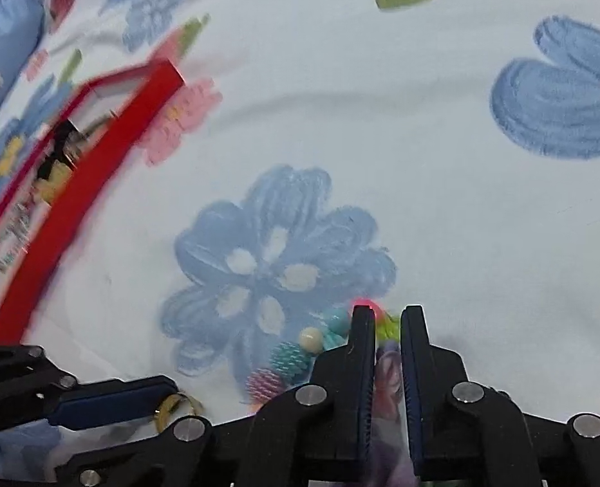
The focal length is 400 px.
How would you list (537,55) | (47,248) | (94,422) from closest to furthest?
(94,422)
(537,55)
(47,248)

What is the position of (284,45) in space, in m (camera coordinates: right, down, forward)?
(-0.016, -0.134, 0.250)

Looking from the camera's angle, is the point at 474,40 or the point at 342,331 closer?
the point at 342,331

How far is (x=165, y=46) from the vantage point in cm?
36.3

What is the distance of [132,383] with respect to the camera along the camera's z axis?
0.151 m

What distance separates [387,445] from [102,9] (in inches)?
26.44

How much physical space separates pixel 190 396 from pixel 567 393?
143mm

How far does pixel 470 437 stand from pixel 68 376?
0.158 meters

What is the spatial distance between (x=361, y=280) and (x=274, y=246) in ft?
0.147

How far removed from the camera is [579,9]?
167 millimetres

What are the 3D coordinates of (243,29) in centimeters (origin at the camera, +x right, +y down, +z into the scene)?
(-5.3, -17.2, 29.1)

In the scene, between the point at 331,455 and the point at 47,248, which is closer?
the point at 331,455

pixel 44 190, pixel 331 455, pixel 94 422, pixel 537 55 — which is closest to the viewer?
pixel 331 455

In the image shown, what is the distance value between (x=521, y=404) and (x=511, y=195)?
7.7 centimetres

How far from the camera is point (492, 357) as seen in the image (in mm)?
114

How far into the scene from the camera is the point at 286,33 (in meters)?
0.258

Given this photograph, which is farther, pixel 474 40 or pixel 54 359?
pixel 54 359

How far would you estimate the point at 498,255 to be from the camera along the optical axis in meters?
0.127

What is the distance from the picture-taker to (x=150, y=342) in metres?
0.180

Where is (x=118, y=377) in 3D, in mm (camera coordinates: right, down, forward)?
(-94, 67, 177)

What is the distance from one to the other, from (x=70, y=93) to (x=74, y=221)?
29.6cm

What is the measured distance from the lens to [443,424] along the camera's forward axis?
0.071 metres

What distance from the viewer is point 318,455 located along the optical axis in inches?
2.72
